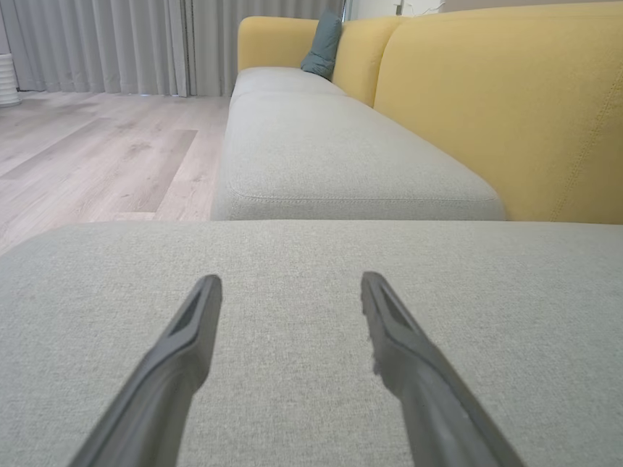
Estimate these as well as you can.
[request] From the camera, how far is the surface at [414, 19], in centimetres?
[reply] About 137.1 centimetres.
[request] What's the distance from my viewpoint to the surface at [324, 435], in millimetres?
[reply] About 200 millimetres.
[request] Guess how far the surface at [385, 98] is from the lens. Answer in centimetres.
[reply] About 147.0 centimetres.
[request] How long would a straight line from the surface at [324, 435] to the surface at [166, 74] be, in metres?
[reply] About 3.793 metres.
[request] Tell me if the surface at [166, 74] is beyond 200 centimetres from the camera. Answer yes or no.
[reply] Yes.
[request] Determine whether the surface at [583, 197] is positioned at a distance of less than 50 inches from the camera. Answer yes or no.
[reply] Yes.
